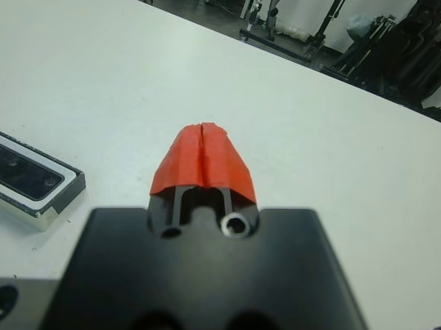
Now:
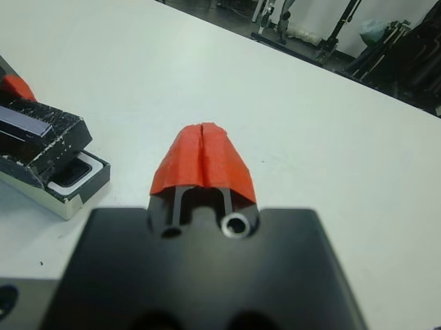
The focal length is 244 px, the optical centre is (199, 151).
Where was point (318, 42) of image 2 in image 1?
[306, 38]
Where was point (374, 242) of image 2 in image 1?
[352, 240]
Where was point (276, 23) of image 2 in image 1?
[264, 19]
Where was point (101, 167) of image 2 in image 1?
[74, 176]
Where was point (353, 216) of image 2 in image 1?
[331, 215]
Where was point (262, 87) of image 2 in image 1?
[245, 88]
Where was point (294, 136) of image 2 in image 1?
[276, 137]
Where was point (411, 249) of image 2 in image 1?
[388, 246]
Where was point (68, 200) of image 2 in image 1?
[40, 214]
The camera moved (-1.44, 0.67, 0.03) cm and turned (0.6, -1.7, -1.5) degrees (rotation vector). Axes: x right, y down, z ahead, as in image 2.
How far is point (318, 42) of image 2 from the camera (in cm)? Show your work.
Same point in image 1: (306, 38)
Lens distortion: small
Corrected for the turn = (306, 38) rotated by (-0.6, 1.7, 1.5) degrees = (317, 43)
Disparity in x = 317 − 318 = -1 px, too small to triangulate
Depth by eye ≈ 311.3 cm
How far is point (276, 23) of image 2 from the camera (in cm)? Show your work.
Same point in image 1: (264, 19)
Lens distortion: small
Corrected for the turn = (264, 19) rotated by (-0.6, 1.7, 1.5) degrees = (275, 23)
Disparity in x = 275 − 276 = -1 px, too small to triangulate
Depth by eye ≈ 315.4 cm
